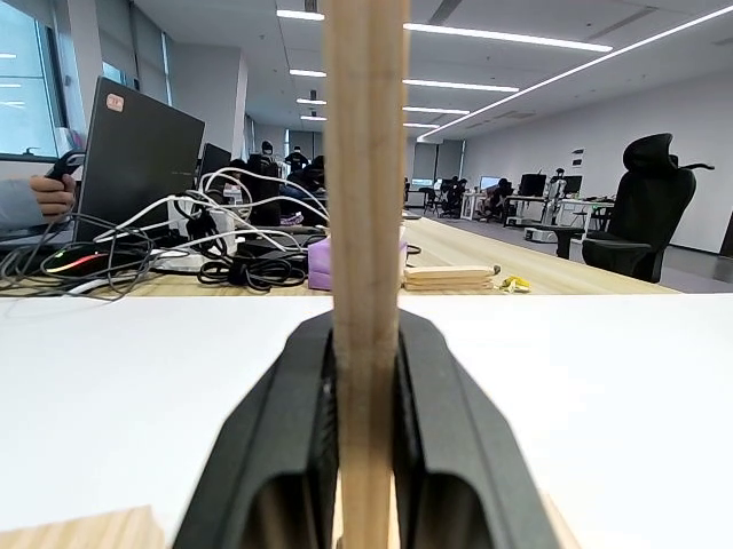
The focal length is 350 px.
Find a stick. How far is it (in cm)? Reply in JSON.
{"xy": [364, 48], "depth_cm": 5.1}
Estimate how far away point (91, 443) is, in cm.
18.4
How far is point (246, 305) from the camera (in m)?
0.388
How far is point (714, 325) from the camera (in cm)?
40.8
